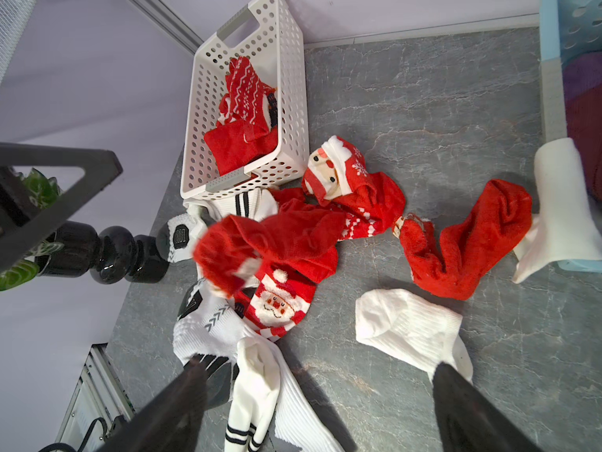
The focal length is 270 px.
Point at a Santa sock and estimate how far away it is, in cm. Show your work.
Position in the image: (476, 242)
Opposite edges: (410, 268), (531, 217)
Size in the image = sqrt((531 - 410)^2 + (268 - 217)^2) = 131 px
Actual size: about 10.1 cm
Depth = focal length * actual size / size in the image = 270 * 10.1 / 131 = 20.8 cm
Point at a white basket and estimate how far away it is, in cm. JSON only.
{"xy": [282, 76], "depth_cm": 37.2}
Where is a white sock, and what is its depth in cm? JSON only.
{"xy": [410, 328], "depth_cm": 26.3}
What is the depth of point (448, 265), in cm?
21.1
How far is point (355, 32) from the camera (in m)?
0.431
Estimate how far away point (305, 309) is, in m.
0.347
